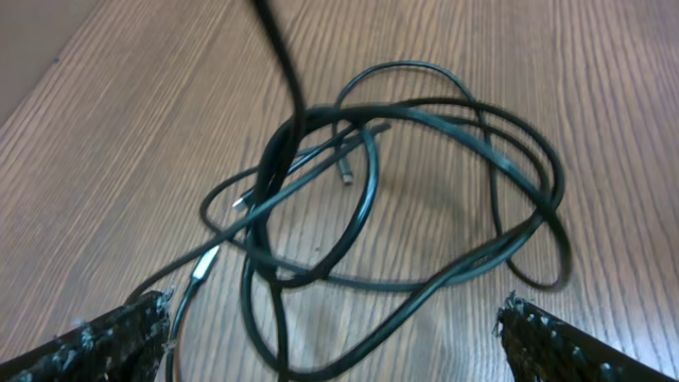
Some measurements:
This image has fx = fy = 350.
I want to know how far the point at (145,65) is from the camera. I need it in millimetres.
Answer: 373
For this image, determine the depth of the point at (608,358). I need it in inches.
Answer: 2.4
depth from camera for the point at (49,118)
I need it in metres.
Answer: 0.347
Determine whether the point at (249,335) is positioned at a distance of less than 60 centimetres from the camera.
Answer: Yes.
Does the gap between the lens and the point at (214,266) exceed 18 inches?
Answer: No.
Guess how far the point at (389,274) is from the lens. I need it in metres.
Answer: 0.261
